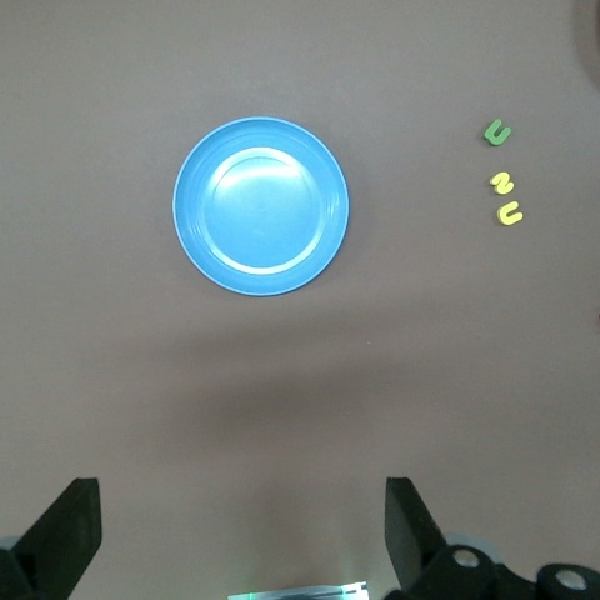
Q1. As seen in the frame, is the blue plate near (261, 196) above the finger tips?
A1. Yes.

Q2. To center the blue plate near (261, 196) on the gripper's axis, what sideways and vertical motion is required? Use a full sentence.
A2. The alignment correction needed for the blue plate near (261, 196) in gripper coordinates is 0.6 centimeters left and 15.2 centimeters up.

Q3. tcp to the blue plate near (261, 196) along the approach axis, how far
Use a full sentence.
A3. For the fingertips to be even with the blue plate near (261, 196), the arm must advance 41.0 centimeters.

